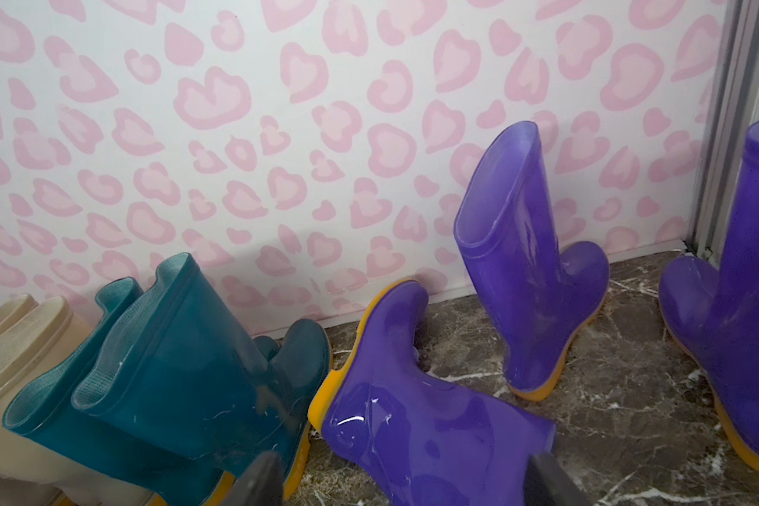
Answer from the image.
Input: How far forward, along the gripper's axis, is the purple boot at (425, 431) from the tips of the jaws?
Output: 0.250 meters
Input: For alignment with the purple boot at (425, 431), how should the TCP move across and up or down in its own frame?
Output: right by 0.028 meters, down by 0.283 meters
